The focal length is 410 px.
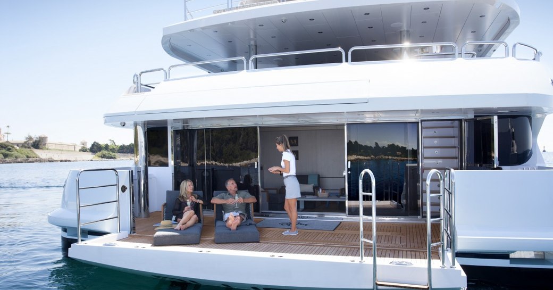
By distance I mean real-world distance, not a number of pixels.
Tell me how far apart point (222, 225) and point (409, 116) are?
3.74 metres

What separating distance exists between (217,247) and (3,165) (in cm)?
6449

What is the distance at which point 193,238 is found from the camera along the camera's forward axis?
569 cm

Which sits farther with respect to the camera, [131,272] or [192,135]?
[192,135]

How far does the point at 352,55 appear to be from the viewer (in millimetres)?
10742

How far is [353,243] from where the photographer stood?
223 inches

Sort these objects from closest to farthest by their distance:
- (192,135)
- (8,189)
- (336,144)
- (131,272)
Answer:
(131,272) → (192,135) → (336,144) → (8,189)

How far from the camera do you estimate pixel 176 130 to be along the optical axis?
861 cm

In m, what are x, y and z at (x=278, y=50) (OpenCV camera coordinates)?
(0.06, -2.34, 10.12)

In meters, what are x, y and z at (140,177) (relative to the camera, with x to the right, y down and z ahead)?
(-2.55, 0.61, 7.65)

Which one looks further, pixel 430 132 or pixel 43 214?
pixel 43 214

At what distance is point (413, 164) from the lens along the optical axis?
7.43 meters

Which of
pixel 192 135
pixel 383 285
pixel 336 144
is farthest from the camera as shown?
pixel 336 144

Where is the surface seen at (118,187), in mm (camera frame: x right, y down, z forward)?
(-2445, 649, 6336)

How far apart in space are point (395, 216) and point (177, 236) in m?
3.92

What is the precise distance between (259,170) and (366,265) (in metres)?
3.97

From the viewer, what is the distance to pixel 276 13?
24.3ft

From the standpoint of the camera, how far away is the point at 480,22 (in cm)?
789

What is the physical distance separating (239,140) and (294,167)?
2234 millimetres

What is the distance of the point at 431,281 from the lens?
426cm

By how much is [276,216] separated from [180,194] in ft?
7.23

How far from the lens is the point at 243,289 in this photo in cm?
527

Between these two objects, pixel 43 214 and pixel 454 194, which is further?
pixel 43 214
